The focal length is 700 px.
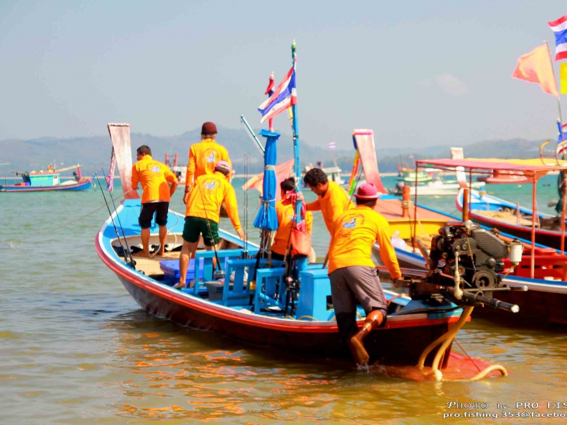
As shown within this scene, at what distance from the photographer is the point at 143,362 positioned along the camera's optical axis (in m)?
7.75

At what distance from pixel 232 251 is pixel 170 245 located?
3047mm

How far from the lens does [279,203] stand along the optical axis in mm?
8103

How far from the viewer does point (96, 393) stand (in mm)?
6681

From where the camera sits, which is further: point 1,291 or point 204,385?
point 1,291

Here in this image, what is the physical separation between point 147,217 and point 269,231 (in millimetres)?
3300

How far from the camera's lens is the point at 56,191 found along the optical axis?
6869 cm

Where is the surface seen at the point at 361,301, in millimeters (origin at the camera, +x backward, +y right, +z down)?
(-6366, 713, 812)

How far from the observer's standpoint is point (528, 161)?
10.2 metres

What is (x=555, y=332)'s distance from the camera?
370 inches

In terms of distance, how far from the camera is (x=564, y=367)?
300 inches

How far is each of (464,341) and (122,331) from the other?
4.50m

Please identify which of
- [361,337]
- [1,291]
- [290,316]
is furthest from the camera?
[1,291]

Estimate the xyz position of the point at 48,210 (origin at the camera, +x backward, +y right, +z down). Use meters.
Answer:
(-39.62, -13.24, -0.09)

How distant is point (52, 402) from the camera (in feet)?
21.0

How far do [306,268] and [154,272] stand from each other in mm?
3459

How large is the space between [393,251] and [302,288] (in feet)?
4.95

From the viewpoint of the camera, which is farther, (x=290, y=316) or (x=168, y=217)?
(x=168, y=217)

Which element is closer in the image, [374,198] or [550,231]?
[374,198]

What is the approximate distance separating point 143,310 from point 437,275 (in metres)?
5.65

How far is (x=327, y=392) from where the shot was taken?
21.3ft

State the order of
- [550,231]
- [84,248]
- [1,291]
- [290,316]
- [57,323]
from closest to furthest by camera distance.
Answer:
[290,316] < [57,323] < [1,291] < [550,231] < [84,248]

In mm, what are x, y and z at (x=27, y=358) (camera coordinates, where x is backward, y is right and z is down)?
(-7872, -2865, 1642)
